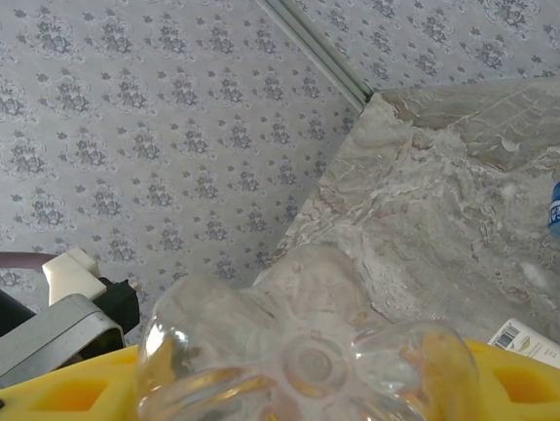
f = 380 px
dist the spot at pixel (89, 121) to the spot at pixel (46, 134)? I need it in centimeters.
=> 6
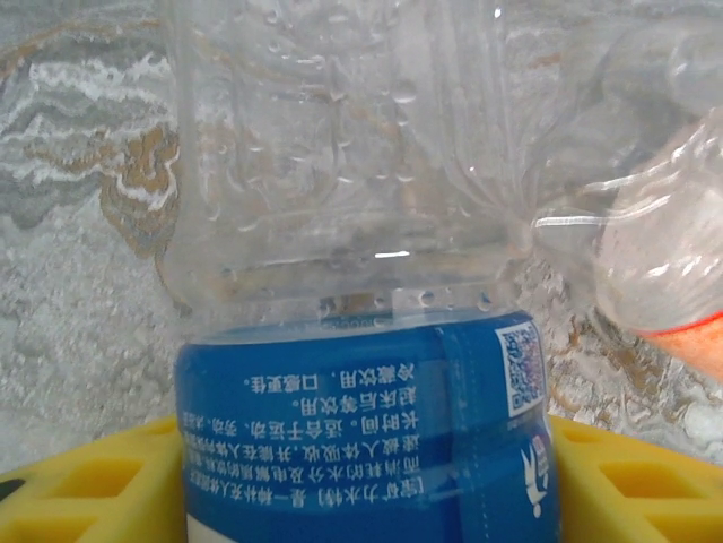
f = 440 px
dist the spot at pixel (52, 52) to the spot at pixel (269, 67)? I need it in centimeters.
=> 5
